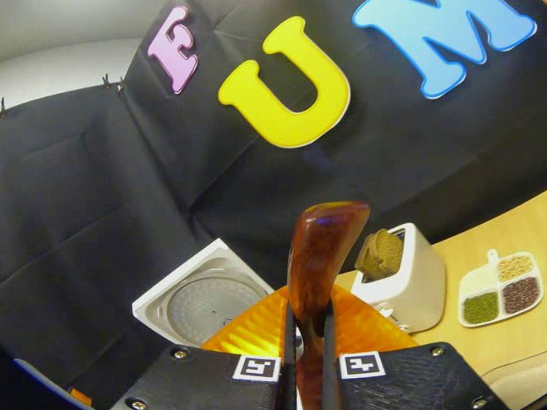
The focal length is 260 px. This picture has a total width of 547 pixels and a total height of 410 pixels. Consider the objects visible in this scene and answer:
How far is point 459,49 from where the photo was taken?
32.7 centimetres

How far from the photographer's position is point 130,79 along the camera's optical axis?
889mm

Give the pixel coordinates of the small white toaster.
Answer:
(406, 280)

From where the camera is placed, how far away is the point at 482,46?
292 millimetres

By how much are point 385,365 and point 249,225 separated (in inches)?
32.07

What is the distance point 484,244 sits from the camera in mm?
429

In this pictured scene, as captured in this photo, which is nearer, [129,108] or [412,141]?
[412,141]

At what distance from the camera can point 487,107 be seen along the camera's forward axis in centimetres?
36.0

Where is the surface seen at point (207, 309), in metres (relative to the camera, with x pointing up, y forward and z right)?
(-0.207, 0.408, -0.118)

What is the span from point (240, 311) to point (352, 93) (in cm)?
56.0

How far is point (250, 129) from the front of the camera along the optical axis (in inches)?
27.34

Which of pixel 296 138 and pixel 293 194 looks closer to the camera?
pixel 296 138

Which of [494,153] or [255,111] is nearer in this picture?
[494,153]

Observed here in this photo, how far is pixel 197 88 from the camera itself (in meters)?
0.723

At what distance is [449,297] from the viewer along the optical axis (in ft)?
1.318

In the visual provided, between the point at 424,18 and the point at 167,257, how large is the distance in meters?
1.281

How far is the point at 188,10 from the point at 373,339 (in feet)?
3.294

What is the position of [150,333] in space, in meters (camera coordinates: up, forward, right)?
(-0.674, 0.945, -0.576)
